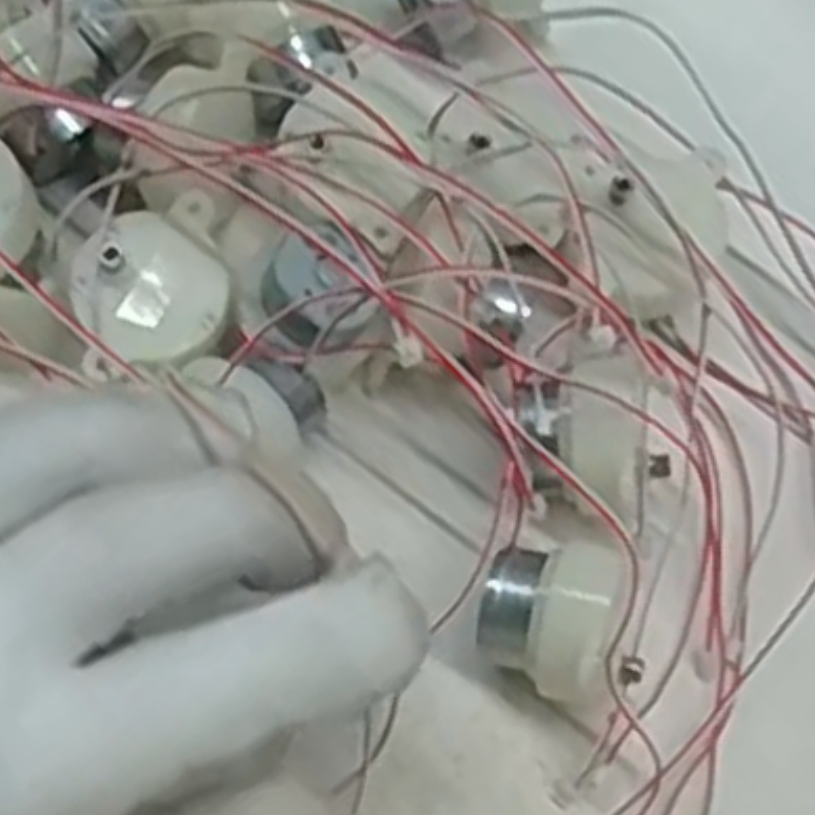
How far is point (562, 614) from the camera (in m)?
0.257
